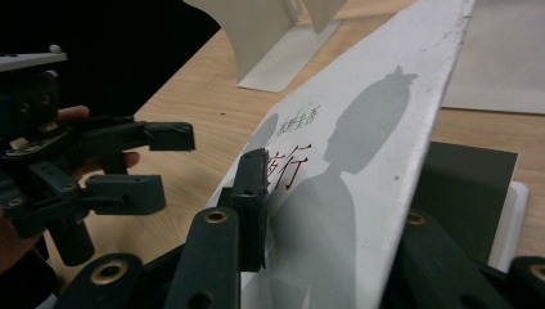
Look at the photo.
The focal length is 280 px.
Give me the range from the camera to the dark endpaper near 468,193. Measure in m. Answer in JSON. -> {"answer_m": 0.152}
Which is nearest the camera out of the surface at 481,134 and the surface at 190,200? Answer in JSON. -> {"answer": "surface at 481,134"}
Next, the distance between the dark endpaper near 468,193 and the surface at 259,88. Measure in m. Answer in JSON. -> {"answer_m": 0.245}
